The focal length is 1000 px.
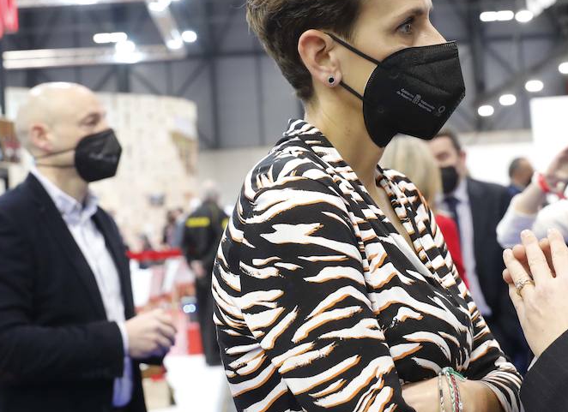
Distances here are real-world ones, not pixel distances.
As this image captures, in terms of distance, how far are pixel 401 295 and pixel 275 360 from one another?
0.21m

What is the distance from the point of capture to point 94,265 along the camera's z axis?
3086mm

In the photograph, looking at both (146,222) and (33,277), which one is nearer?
(33,277)

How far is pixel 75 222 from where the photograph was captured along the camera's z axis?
3111 mm

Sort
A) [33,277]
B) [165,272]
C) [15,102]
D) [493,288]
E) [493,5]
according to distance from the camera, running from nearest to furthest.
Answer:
1. [33,277]
2. [493,288]
3. [165,272]
4. [15,102]
5. [493,5]

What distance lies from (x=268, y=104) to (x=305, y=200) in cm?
2495

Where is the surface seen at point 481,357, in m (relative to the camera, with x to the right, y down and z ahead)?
(0.32, 0.25, 1.63)

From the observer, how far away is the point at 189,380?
8807 mm

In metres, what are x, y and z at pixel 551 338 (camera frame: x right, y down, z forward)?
(0.33, 0.17, 1.24)

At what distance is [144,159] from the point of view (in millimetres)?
16855

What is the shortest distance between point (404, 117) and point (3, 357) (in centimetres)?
157

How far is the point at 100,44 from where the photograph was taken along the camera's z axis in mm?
26088

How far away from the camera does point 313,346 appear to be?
4.32 feet

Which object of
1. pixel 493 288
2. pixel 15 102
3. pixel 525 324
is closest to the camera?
pixel 525 324

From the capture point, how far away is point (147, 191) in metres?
17.1

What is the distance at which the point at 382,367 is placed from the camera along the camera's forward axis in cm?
132

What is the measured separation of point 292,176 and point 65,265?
1.63 metres

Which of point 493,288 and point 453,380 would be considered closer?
point 453,380

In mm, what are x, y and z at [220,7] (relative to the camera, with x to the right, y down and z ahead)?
(-1673, -5213, 26304)

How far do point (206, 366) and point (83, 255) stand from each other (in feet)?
22.7

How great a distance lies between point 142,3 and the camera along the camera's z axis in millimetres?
25125

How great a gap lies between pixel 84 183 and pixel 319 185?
6.23 feet

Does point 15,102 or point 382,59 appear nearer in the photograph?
point 382,59
